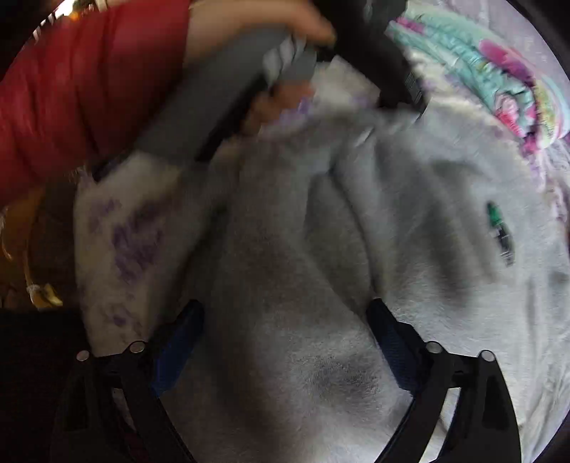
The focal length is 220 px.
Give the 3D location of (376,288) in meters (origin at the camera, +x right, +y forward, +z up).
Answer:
(0.052, 0.117, -0.027)

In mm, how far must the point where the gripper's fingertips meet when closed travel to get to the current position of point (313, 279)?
28

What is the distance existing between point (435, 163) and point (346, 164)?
0.082 meters

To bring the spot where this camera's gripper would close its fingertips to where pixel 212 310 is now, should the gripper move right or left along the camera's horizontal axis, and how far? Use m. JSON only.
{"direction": "left", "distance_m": 0.042}

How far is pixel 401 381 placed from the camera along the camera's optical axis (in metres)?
0.067

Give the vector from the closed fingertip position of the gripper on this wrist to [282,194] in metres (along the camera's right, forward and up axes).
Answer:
(-0.003, 0.000, 0.065)

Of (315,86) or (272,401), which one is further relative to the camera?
(315,86)

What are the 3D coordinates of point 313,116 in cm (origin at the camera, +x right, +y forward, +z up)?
(2.5, 17.3, 11.2)

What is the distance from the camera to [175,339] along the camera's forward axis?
7.7 centimetres

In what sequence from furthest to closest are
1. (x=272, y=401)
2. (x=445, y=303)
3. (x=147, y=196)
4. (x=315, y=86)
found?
(x=315, y=86) > (x=147, y=196) > (x=445, y=303) > (x=272, y=401)

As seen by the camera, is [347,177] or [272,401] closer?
[272,401]

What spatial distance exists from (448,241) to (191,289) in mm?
170

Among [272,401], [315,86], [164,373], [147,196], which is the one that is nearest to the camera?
[164,373]

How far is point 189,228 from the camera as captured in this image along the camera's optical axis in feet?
0.454

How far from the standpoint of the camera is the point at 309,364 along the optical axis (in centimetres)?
9.4

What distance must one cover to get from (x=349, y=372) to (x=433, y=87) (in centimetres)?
31.8

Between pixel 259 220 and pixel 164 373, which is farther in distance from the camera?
pixel 259 220

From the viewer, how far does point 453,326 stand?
0.101 metres

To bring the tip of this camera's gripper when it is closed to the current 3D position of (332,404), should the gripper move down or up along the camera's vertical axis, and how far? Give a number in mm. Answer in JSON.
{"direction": "down", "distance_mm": 46}

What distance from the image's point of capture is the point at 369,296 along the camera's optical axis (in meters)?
0.114

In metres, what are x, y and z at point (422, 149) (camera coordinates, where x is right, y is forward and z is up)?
(0.115, 0.146, 0.077)

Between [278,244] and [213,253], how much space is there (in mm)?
44

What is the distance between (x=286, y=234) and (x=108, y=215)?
17.9 cm

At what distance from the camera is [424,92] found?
175mm

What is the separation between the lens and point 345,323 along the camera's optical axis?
0.332 ft

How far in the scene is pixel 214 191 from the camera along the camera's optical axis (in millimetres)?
147
